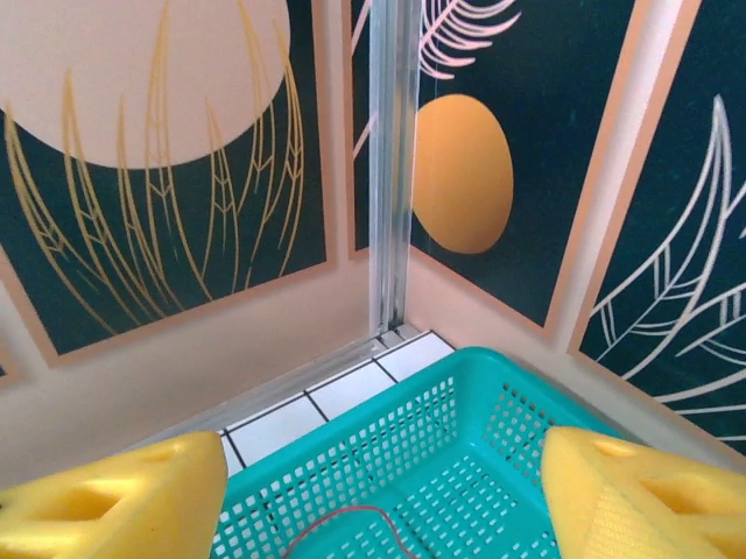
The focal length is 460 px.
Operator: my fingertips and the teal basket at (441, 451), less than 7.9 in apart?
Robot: No
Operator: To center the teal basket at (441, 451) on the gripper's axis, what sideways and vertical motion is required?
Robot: 2.7 in to the right / 11.7 in down
